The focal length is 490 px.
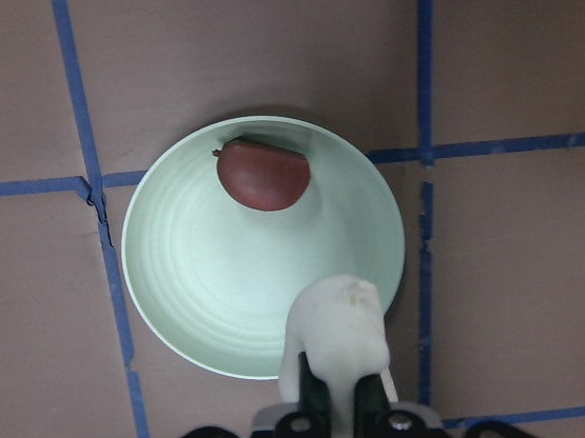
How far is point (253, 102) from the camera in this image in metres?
0.34

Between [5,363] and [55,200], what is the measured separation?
0.15m

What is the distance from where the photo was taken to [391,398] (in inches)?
5.77

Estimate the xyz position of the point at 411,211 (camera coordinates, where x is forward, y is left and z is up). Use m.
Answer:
(0.364, -0.089, 0.006)

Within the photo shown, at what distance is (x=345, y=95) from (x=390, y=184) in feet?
0.24

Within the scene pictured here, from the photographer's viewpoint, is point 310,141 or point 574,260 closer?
point 310,141

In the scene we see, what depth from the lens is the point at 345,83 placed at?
0.34 m

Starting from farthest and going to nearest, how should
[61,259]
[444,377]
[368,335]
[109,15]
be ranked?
[444,377] → [61,259] → [109,15] → [368,335]

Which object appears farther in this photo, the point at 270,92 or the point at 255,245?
the point at 255,245

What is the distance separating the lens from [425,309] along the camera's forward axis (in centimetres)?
38.8

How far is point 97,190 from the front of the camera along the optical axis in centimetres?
35.6

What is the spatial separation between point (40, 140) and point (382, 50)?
246 mm

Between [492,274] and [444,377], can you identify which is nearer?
[492,274]

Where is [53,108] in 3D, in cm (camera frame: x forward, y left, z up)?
(33.8, 16.5, 7.6)

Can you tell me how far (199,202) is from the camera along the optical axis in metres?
0.35

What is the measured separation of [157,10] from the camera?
32.1 cm

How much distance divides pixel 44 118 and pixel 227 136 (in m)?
0.13

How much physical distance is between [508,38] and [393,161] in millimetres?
112

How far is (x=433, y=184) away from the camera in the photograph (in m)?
0.36

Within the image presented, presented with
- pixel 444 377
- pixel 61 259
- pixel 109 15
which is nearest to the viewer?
pixel 109 15

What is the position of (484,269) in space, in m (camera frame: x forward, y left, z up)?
(0.379, -0.149, -0.039)

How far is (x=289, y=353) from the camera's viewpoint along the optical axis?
0.17 metres

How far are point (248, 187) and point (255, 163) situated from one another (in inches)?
0.63
